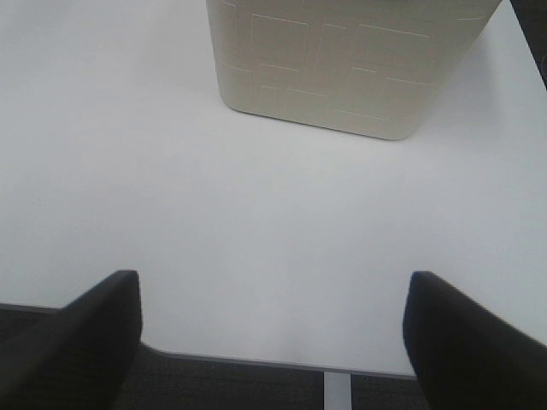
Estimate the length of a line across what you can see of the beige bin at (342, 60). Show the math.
Actual size: about 17.9 cm
Opposite edges: (215, 70), (451, 70)
Size in pixels = 451 - 215 = 236 px
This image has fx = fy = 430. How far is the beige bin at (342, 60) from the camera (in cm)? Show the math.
Distance = focal length * actual size / size in pixels = 430 * 17.9 / 236 = 32.6 cm
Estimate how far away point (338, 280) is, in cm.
30.4
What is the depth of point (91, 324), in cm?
9.0
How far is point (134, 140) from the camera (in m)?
0.367
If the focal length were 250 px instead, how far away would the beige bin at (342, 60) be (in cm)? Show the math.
Distance = focal length * actual size / size in pixels = 250 * 17.9 / 236 = 19.0 cm
